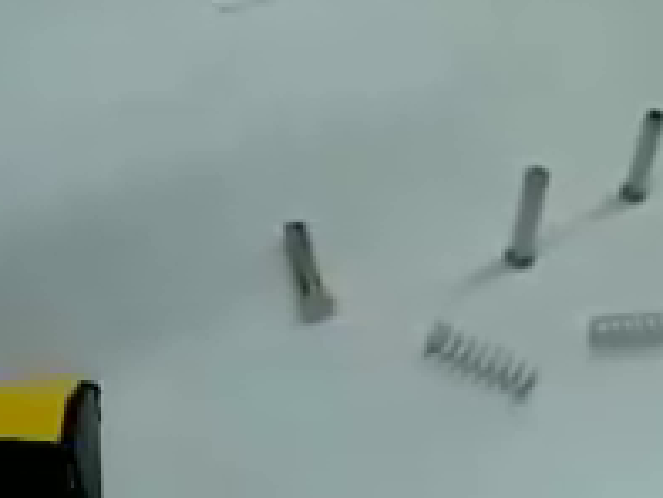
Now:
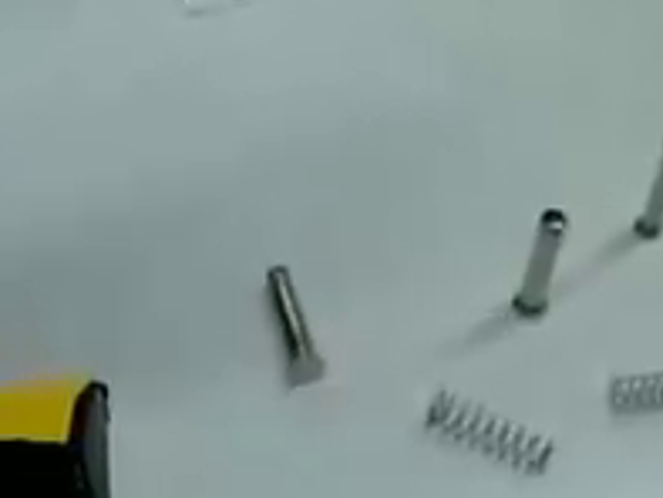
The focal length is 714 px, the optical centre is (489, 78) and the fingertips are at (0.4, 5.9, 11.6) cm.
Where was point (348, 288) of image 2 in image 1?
[357, 240]
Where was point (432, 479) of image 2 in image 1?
[428, 404]
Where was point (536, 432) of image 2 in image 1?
[523, 362]
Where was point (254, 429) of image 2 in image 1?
[267, 358]
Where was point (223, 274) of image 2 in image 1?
[242, 230]
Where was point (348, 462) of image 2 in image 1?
[352, 388]
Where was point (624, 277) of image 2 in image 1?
[608, 234]
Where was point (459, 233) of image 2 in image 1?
[457, 193]
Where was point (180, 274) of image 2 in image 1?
[204, 232]
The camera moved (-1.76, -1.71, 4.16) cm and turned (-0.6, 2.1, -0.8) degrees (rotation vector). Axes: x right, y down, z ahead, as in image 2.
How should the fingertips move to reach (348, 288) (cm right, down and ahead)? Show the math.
In image 1: (357, 240)
Lens distortion: small
Without the rotation = (357, 240) rotated by (0.6, -2.1, 0.8) degrees = (328, 231)
Shift in y = 231 - 288 = -57 px
Pixels from centre = 231 - 78 = 153 px
Depth = (focal length * move down - pixels from centre * move ahead) / shift = (714 * (-1.71) - 153 * 4.16) / (-57) = (-1220.94 - 636.48) / (-57) = -1857.42 / (-57) = 32.6 cm
Right of the camera ~ -6.7 cm
Down from the camera ~ 10.0 cm
Offset = (right, down, depth) - fingertips = (-6.7, 10.0, 32.6) - (0.4, 5.9, 11.6) = (-7.1, 4.1, 21.0) cm
If I closed now, would that point be between the fingertips? no
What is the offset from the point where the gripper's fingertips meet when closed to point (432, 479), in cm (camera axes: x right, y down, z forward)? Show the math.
In image 1: (428, 404)
Lens distortion: too large to triangulate
Estimated depth ~ 24.1 cm
Right of the camera ~ -2.2 cm
Down from the camera ~ 15.3 cm
Offset = (right, down, depth) - fingertips = (-2.2, 15.3, 24.1) - (0.4, 5.9, 11.6) = (-2.6, 9.4, 12.5) cm
If I closed now, would that point be between the fingertips? no
